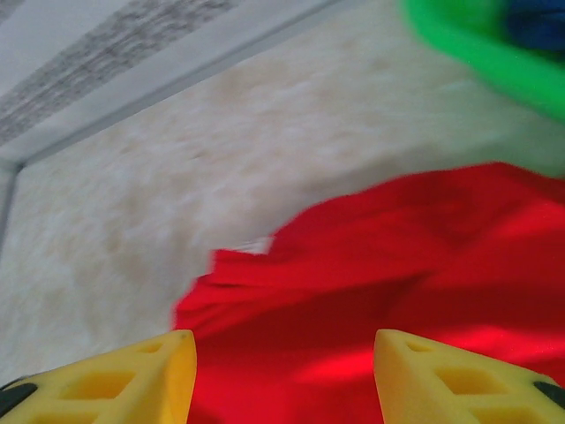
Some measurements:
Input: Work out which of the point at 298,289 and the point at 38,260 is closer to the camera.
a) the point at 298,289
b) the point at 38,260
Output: a) the point at 298,289
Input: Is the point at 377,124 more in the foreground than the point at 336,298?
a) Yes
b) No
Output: b) No
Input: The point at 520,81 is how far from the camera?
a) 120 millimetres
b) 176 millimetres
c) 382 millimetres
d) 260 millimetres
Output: b) 176 millimetres
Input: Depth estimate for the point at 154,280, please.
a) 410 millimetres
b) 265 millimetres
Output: a) 410 millimetres
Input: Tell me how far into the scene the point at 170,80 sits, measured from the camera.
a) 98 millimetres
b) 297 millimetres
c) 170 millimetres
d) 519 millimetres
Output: d) 519 millimetres
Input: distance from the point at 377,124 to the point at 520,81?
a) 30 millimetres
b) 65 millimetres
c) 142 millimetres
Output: c) 142 millimetres
